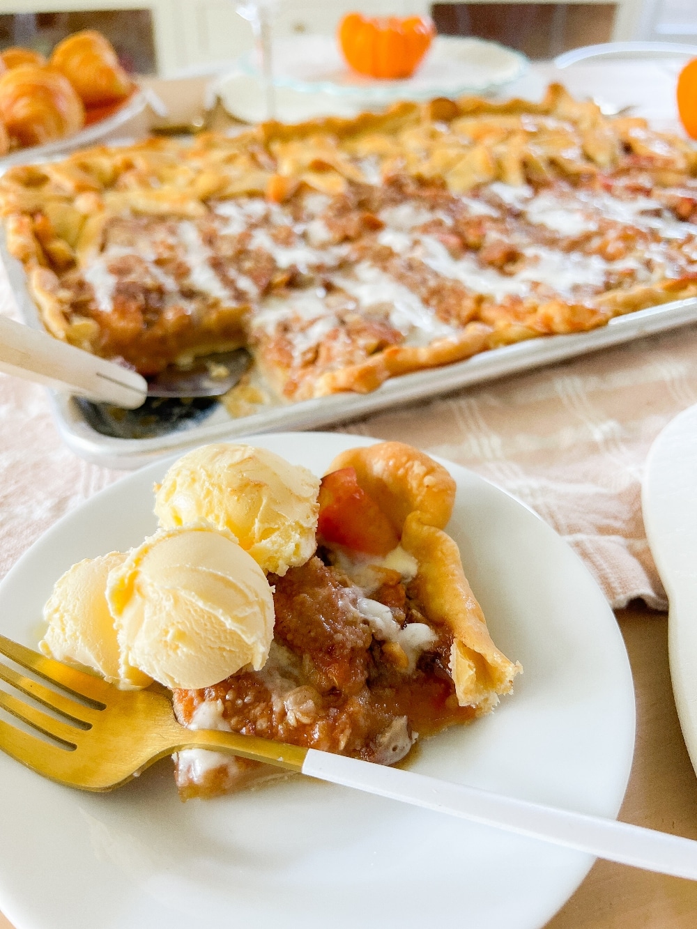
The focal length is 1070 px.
Q1. What's the z-distance of the scoop of vanilla ice cream at pixel (191, 608) from the camera?
(A) 31.6 cm
(B) 60.1 cm
(C) 16.6 cm
A1. A

Q2. Distance of the spot at (390, 225) from the lens?
(A) 67.2 cm
(B) 308.3 cm
(C) 143.9 cm
A2. A

Q3. Estimate depth: the orange ceramic pumpkin at pixel (385, 44).
(A) 84.8 cm
(B) 44.5 cm
(C) 308.3 cm
(D) 161.7 cm
A3. A

Q4. Not the pixel distance, the real one: how far is the orange ceramic pumpkin at pixel (385, 44) from the spot at (45, 100)?
(A) 12.9 cm
(B) 8.9 cm
(C) 18.7 cm
(D) 27.1 cm
A4. D

Q5. Which is further off, the pie corner piece at pixel (364, 640) or the spot at (45, 100)?
(A) the spot at (45, 100)
(B) the pie corner piece at pixel (364, 640)
A5. A

Q6. checking depth order, the spot at (521, 417) or the spot at (378, 242) nearer the camera?
(A) the spot at (521, 417)
(B) the spot at (378, 242)
A6. A

